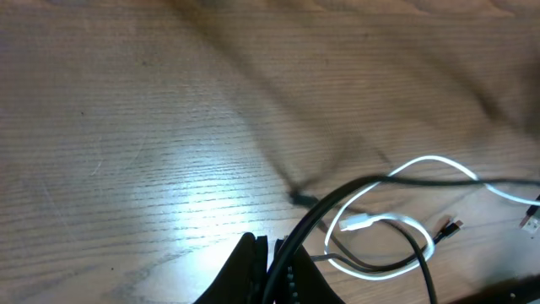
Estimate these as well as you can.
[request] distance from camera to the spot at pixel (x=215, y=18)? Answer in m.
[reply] About 0.181 m.
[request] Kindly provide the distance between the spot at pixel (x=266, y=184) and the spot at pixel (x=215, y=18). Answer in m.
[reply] About 0.132 m.
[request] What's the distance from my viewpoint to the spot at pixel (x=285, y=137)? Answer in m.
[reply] About 0.226 m.
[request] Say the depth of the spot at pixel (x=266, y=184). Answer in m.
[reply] About 0.235 m.
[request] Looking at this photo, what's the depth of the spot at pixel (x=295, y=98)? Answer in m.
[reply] About 0.217 m.
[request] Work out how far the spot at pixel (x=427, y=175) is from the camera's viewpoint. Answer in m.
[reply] About 0.291 m.
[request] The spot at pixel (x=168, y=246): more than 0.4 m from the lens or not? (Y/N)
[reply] N.
